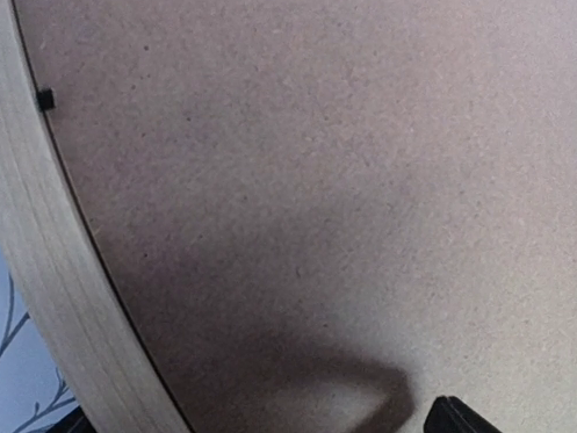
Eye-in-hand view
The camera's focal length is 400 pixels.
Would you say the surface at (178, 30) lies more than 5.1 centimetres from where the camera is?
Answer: yes
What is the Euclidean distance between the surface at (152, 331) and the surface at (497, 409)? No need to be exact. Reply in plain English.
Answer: approx 12 centimetres
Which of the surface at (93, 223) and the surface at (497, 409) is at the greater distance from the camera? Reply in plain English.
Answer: The surface at (497, 409) is further.
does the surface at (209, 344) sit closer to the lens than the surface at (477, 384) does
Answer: yes
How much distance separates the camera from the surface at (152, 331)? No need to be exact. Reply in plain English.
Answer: I'd estimate 8 centimetres.
